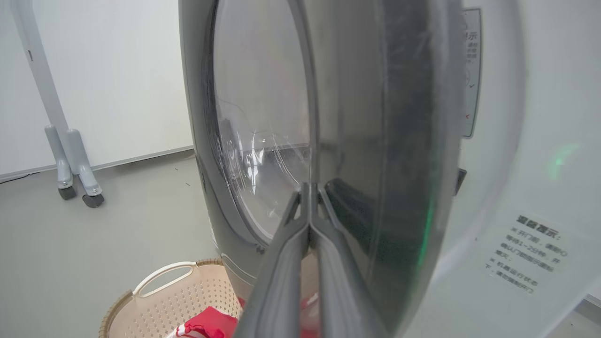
The range from the camera to the spot at pixel [191, 207] is 85.3 centimetres.
The depth of the spot at pixel [151, 203] minus the depth of the spot at pixel [451, 253] comes out to 70.2 centimetres.
The z-distance from the camera to the spot at pixel [475, 42] is 12.6 centimetres.
